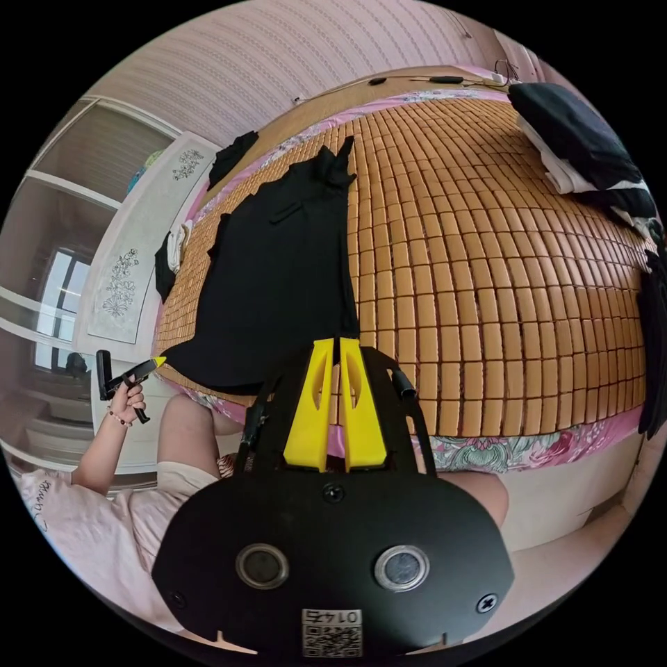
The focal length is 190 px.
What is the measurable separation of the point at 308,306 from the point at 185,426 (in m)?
0.525

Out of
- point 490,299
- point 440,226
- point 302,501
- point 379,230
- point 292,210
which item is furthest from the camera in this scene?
point 292,210

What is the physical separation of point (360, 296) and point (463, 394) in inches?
7.12

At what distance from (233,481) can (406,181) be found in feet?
1.372

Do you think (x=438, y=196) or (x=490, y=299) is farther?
(x=438, y=196)

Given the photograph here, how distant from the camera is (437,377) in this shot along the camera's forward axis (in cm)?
20.1

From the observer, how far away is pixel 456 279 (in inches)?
8.08

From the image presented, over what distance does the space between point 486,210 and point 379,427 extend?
1.057 ft

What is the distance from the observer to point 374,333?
246 mm

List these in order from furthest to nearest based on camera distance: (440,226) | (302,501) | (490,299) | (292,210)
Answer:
(292,210)
(440,226)
(490,299)
(302,501)

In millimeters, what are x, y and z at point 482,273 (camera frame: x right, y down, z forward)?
(181, -83, 190)

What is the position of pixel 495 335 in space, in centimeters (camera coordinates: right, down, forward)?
(18.1, -0.7, 17.5)

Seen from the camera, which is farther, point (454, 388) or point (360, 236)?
point (360, 236)

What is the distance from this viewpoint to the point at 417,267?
231mm

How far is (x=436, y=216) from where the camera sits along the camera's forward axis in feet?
0.742

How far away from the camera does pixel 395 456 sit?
0.188ft

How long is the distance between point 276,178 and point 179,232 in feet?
2.534

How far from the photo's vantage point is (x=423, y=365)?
0.690 feet

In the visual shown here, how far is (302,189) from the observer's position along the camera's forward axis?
378 millimetres

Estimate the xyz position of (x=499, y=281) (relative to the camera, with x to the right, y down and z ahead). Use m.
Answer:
(0.198, -0.072, 0.178)

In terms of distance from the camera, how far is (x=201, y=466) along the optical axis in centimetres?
35.6

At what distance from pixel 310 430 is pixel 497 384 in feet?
0.694

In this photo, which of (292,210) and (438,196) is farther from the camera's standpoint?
(292,210)
